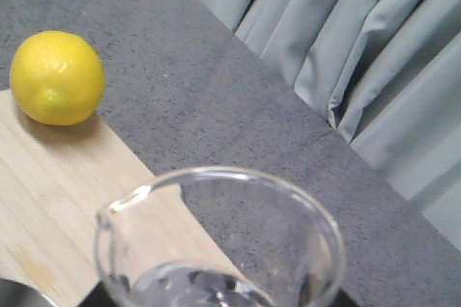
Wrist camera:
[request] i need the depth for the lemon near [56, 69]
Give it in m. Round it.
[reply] ~0.32 m
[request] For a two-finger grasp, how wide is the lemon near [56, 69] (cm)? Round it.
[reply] ~6 cm
